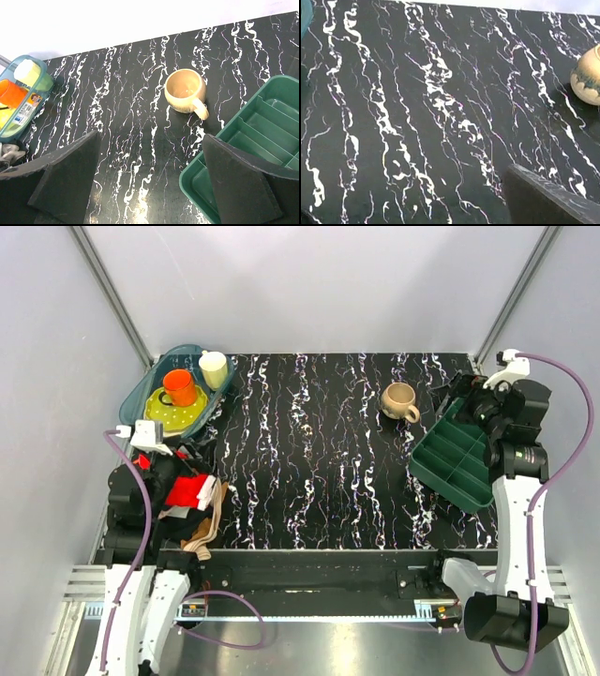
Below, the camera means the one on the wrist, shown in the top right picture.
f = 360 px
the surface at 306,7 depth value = 0.496 meters.
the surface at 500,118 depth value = 0.605 meters.
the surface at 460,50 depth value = 0.686 meters.
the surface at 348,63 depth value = 0.570 meters.
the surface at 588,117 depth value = 0.682 meters.
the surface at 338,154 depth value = 0.459 meters.
